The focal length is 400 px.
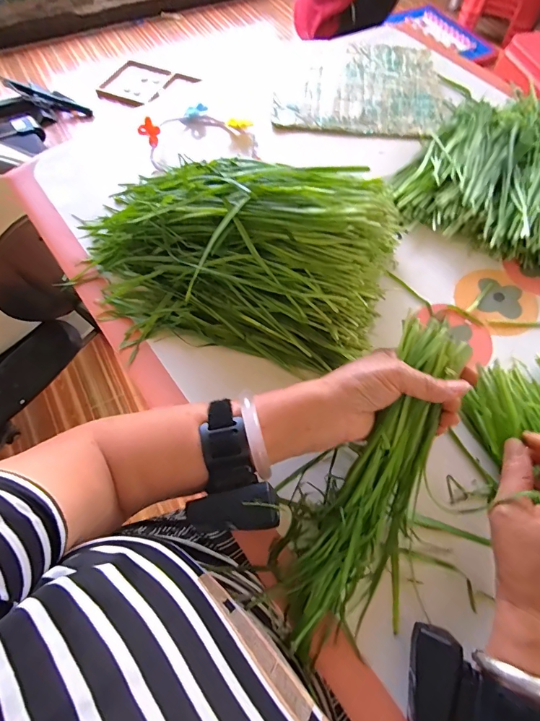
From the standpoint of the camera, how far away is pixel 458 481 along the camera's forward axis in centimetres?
38.2

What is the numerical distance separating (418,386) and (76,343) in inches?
36.96

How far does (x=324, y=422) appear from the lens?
0.33 meters

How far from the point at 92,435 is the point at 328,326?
0.764 ft

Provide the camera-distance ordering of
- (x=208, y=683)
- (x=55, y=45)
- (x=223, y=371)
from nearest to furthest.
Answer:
(x=208, y=683), (x=223, y=371), (x=55, y=45)

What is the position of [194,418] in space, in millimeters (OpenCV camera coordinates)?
(-60, 46, 319)

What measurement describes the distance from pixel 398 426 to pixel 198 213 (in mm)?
284

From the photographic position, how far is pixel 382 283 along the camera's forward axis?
467 millimetres

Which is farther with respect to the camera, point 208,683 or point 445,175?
point 445,175

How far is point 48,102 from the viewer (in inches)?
69.23

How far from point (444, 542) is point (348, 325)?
217 mm

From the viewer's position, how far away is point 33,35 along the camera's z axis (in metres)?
2.05

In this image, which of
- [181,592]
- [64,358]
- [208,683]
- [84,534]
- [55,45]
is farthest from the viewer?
[55,45]

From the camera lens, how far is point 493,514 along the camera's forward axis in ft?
0.99

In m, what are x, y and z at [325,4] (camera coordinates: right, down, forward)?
(0.249, -1.603, 1.814)

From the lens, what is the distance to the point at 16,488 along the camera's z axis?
230 millimetres

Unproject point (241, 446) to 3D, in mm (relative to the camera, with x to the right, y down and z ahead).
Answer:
(-22, 66, 310)

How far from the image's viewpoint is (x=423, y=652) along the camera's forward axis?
11.65 inches

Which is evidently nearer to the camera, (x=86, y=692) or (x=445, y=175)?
(x=86, y=692)

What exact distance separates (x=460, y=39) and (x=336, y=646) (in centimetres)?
284.8

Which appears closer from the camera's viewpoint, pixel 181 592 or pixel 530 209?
pixel 181 592

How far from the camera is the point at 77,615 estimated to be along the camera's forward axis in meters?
0.18

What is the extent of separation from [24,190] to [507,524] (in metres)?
0.66
